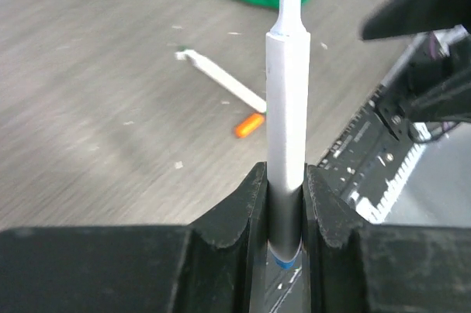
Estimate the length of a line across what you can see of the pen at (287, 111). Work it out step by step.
True size ≈ 1.2 cm
Opposite edges: (267, 111), (306, 111)
Size in pixels = 306 - 267 = 39 px
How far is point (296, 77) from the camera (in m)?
0.09
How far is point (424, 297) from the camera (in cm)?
3.0
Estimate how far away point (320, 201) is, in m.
0.10
